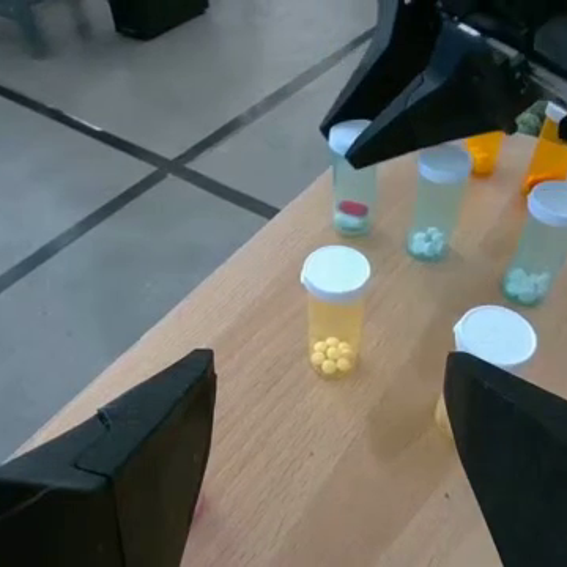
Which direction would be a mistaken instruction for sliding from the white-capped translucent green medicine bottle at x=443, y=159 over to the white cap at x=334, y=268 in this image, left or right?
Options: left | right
right
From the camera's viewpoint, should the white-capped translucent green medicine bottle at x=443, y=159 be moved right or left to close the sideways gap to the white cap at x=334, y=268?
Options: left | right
left
